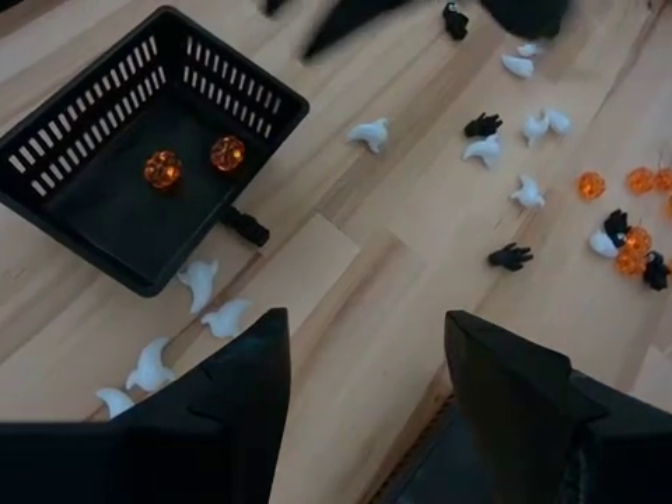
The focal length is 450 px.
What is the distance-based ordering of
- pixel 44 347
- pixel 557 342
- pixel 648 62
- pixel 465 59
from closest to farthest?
1. pixel 44 347
2. pixel 557 342
3. pixel 465 59
4. pixel 648 62

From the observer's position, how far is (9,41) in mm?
307

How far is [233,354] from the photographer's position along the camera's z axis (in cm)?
7.9

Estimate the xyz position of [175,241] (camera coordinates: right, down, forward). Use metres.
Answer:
(-0.103, -0.007, 0.293)

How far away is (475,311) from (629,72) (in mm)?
343

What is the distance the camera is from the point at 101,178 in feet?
0.961

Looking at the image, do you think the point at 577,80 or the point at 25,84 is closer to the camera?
the point at 25,84

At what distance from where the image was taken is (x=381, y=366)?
0.303m

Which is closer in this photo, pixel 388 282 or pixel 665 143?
pixel 388 282

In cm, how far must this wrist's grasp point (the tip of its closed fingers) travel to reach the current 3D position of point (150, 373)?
20.0

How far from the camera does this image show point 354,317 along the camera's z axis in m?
0.309

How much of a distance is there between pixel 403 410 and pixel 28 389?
22.1 centimetres

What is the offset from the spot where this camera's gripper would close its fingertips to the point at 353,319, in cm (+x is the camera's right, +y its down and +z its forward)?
(0.1, 2.6, 19.9)

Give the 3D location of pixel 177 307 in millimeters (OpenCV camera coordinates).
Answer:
(-99, 34, 281)

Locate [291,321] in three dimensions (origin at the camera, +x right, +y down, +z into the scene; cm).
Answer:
(-2.9, 4.6, 29.7)

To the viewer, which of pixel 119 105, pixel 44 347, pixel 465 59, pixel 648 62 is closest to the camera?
pixel 44 347

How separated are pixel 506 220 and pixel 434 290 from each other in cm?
9.4

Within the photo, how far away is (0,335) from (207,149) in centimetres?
16.8

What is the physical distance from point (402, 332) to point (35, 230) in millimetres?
242

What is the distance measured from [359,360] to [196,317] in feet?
0.356

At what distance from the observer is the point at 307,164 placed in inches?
13.32

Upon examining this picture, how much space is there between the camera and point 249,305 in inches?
11.53

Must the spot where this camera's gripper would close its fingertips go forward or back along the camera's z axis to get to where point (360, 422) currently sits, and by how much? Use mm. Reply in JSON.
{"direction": "forward", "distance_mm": 179}

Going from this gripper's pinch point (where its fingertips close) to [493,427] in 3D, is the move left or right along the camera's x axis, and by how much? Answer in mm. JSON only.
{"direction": "right", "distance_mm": 18}

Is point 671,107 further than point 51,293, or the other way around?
point 671,107

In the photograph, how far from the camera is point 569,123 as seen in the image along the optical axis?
1.392 ft

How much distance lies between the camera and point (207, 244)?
299 mm
